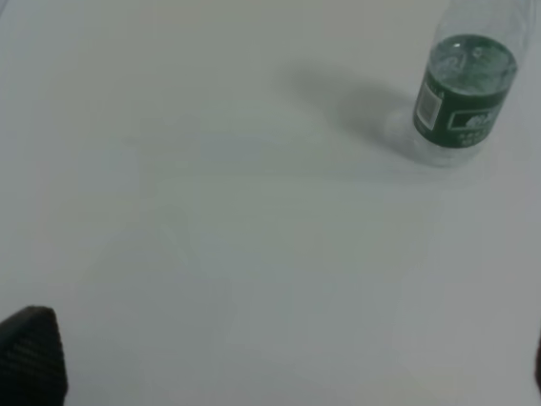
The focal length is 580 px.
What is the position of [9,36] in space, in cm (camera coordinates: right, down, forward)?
(-23.7, -15.1, 52.7)

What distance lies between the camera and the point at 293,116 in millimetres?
458

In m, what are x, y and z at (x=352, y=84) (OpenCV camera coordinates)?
(0.068, -0.098, 0.482)

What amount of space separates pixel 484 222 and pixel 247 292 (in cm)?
16.5

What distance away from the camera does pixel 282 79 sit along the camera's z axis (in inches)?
19.12

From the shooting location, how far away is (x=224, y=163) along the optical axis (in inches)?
16.81

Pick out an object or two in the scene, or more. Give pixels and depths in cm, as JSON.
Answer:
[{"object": "bottle", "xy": [464, 84], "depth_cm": 35.1}]

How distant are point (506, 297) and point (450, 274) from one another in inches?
1.32

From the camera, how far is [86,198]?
0.406 meters

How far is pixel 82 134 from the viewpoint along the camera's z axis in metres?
0.447

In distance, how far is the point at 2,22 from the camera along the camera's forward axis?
21.25 inches

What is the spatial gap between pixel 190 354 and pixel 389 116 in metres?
0.242

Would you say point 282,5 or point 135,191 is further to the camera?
point 282,5

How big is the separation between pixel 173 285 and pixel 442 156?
0.204m

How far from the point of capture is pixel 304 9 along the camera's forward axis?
21.57 inches

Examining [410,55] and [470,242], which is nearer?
[470,242]

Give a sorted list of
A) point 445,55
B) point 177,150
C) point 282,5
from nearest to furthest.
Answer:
point 445,55 < point 177,150 < point 282,5

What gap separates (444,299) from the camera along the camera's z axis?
1.161 ft
